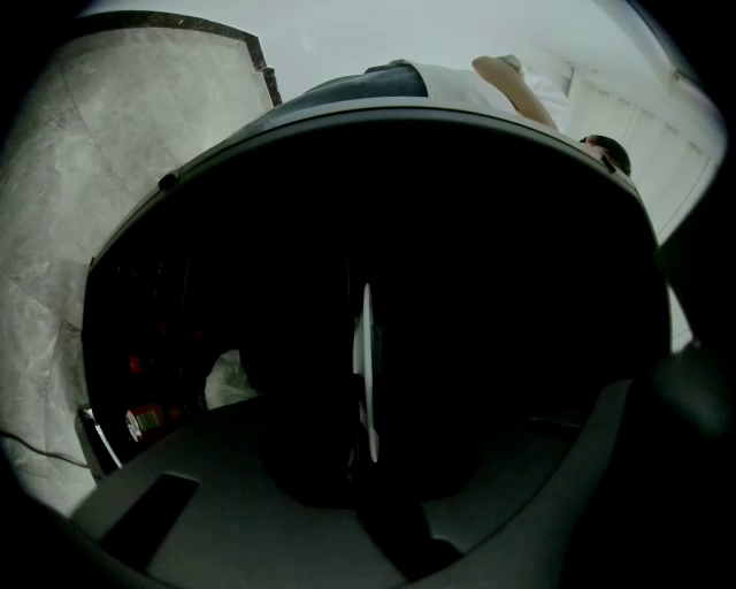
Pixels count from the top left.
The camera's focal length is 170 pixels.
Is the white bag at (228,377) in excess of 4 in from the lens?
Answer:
Yep.
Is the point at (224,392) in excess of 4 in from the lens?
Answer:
Yep.
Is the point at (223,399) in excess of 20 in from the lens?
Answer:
Nope.
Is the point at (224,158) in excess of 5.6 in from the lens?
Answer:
Nope.
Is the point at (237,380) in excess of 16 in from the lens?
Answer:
Nope.
